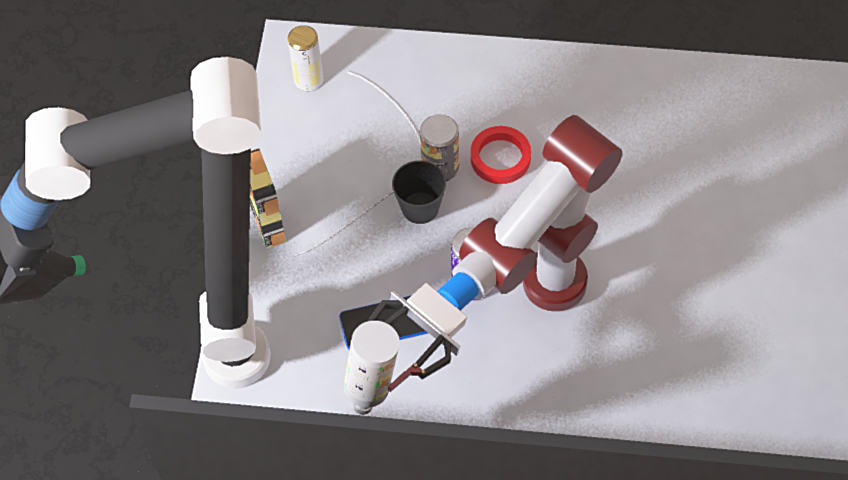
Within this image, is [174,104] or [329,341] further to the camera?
[329,341]

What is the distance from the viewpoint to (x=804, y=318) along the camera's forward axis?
2751 millimetres

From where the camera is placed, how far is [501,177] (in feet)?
9.43

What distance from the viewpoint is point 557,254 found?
2.60 metres

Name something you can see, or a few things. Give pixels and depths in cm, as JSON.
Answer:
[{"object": "bottle", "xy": [370, 365], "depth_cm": 231.9}, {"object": "cup", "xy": [419, 190], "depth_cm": 288.2}]

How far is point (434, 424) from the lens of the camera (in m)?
2.32

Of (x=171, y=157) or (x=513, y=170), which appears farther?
(x=171, y=157)

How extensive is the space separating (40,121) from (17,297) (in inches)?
13.32

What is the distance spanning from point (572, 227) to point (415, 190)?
1.296 ft

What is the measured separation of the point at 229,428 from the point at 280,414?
0.291 feet

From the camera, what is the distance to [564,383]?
2.70 metres

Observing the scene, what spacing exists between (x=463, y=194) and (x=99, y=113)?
4.276 ft

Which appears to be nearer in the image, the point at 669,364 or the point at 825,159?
the point at 669,364

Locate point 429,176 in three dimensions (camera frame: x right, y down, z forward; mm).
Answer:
(9, -109, 2848)

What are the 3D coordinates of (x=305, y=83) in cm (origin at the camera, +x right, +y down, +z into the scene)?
(-21.2, -28.0, 297.6)

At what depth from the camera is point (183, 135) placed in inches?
83.48

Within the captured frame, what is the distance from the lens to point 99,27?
3997mm

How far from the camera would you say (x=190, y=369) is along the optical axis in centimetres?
354.2
